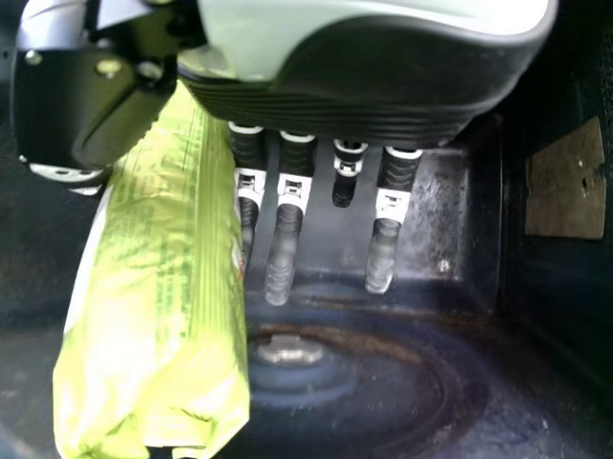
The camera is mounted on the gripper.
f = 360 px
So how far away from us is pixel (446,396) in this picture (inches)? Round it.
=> 6
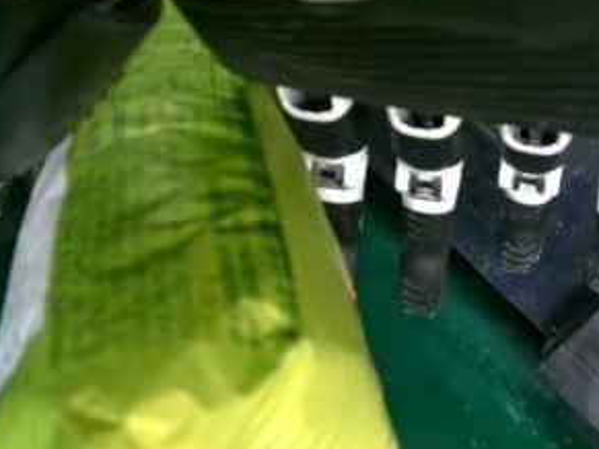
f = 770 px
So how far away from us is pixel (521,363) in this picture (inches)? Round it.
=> 9
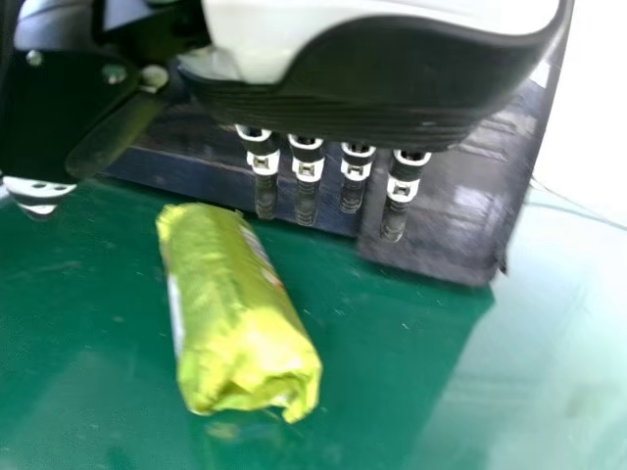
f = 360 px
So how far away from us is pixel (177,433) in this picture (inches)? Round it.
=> 5
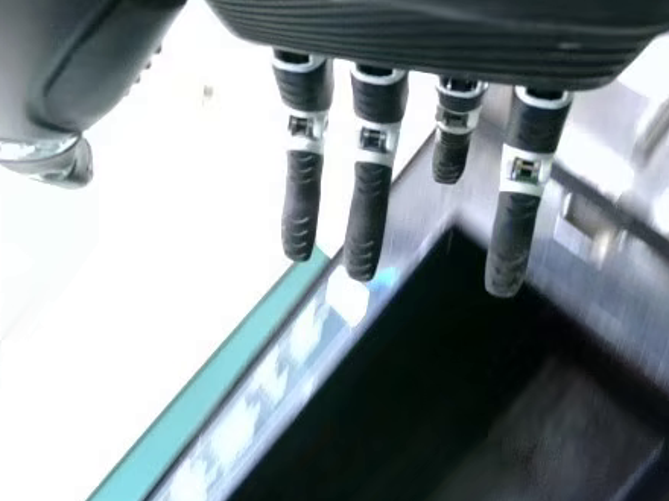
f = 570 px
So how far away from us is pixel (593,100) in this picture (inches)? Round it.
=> 8
